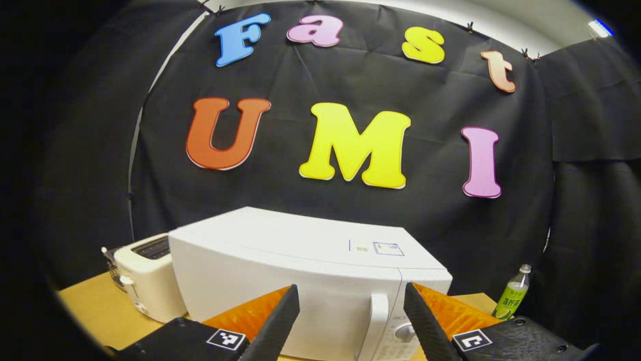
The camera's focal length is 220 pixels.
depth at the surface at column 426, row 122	64 cm
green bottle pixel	column 513, row 293
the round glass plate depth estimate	Not in this picture
